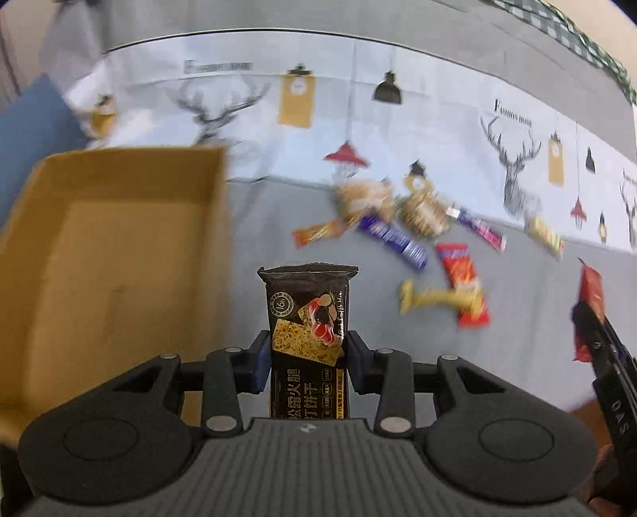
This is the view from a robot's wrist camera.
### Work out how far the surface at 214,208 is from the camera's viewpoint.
The depth is 0.259 m.

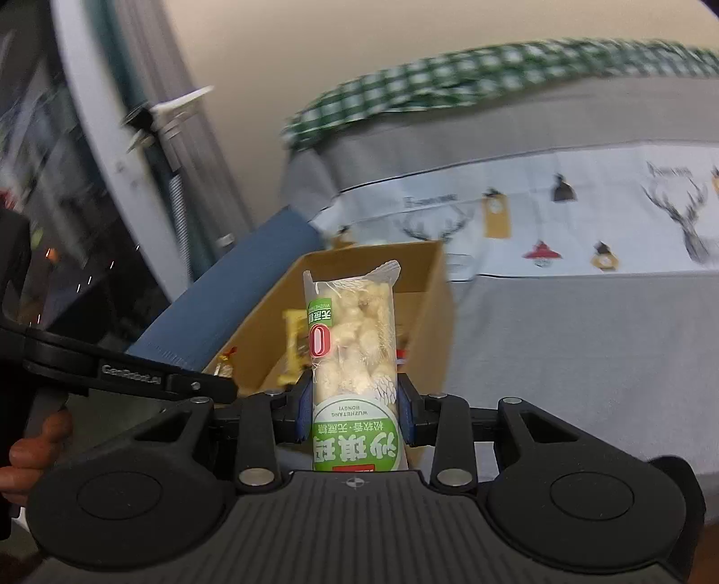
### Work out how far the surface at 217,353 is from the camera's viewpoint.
The depth is 0.501 m.

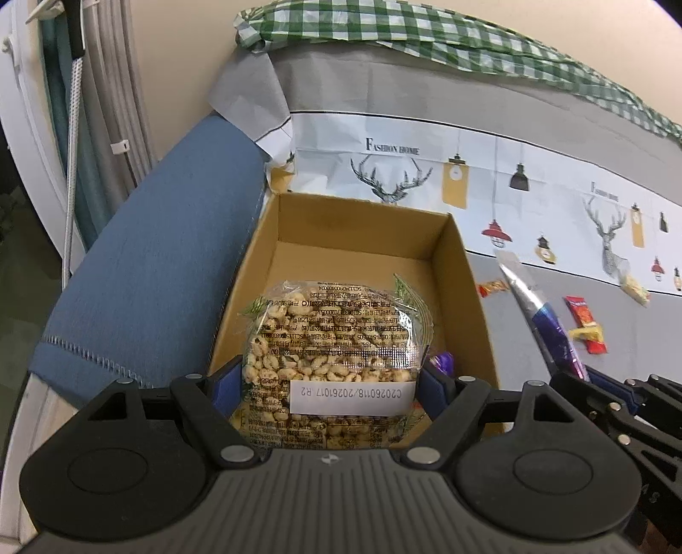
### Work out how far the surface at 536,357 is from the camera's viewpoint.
The depth is 0.435 m.

